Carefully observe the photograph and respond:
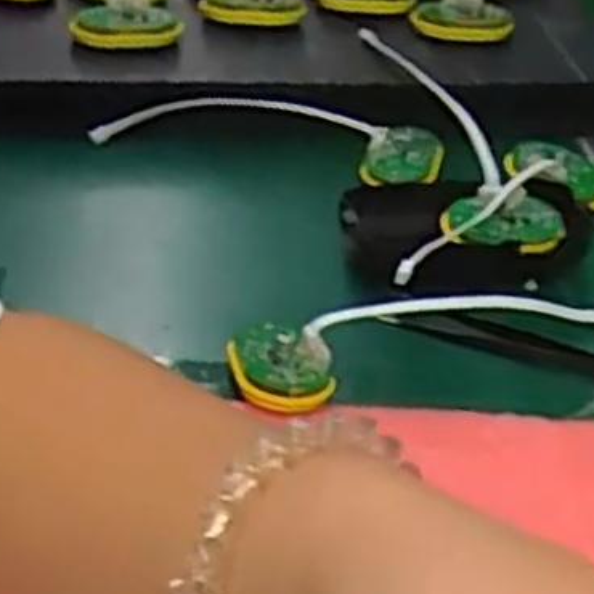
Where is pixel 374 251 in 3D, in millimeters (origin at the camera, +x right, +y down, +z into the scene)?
(35, -20, 495)

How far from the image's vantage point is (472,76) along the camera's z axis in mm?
597

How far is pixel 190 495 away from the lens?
0.27 metres

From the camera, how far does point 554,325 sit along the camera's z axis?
0.46 m

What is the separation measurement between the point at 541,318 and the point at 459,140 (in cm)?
11.9

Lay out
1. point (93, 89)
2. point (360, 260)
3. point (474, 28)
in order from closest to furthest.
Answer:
1. point (360, 260)
2. point (93, 89)
3. point (474, 28)

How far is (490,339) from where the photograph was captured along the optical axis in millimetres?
464

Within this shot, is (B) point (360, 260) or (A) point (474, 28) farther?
(A) point (474, 28)

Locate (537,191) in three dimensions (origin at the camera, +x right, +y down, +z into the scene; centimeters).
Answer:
(11.3, -4.9, 52.5)

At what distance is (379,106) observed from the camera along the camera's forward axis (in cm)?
56.8

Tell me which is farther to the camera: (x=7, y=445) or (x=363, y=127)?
(x=363, y=127)

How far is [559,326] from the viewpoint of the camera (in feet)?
1.52

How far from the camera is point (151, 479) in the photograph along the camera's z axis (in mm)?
274

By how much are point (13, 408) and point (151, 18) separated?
1.117 feet

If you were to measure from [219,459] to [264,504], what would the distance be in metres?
0.06

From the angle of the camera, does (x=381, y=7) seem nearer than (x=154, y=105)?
No

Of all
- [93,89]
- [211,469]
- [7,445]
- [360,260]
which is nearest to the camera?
[211,469]

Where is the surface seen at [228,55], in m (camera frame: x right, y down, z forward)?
(-0.035, -0.125, 0.585)

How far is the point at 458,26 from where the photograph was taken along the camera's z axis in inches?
24.41

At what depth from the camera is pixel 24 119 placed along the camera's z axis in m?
0.57

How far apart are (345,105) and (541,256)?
12.8 cm

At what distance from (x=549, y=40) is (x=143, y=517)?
46.1cm

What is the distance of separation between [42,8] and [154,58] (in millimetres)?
71
